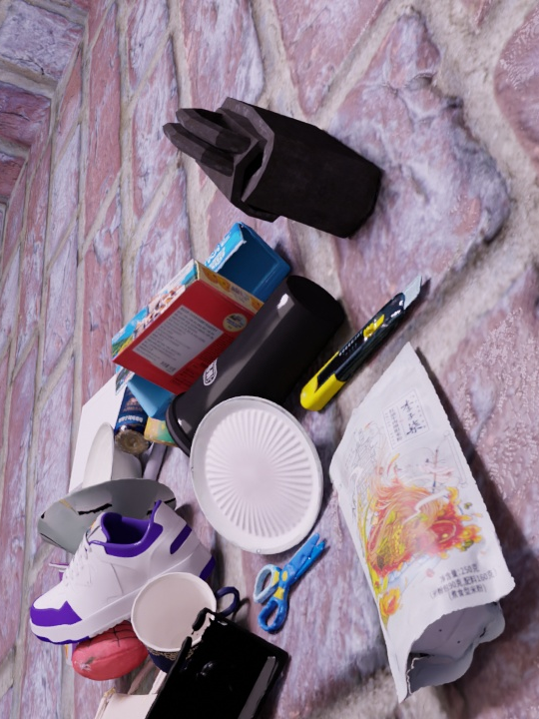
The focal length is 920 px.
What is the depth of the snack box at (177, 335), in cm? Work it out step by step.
Edge pixels: (228, 280), (137, 375)
True size ≈ 14.4 cm
Size in the image = √((228 − 137)² + (375 − 280)²) = 132 px
Depth = focal length × true size / size in the image = 920 × 14.4 / 132 = 100.4 cm
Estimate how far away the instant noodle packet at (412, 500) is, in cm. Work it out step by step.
Edge pixels: (376, 381), (465, 671)
True size ≈ 23.5 cm
Size in the image = √((465 − 376)² + (671 − 381)²) = 303 px
Depth = focal length × true size / size in the image = 920 × 23.5 / 303 = 71.4 cm
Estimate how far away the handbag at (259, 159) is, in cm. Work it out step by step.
Edge pixels: (162, 130), (377, 201)
True size ≈ 23.8 cm
Size in the image = √((377 − 162)² + (201 − 130)²) = 226 px
Depth = focal length × true size / size in the image = 920 × 23.8 / 226 = 96.9 cm
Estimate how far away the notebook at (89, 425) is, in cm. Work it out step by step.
Edge pixels: (123, 391), (68, 489)
True size ≈ 18.5 cm
Size in the image = √((123 − 68)² + (489 − 391)²) = 112 px
Depth = focal length × true size / size in the image = 920 × 18.5 / 112 = 152.0 cm
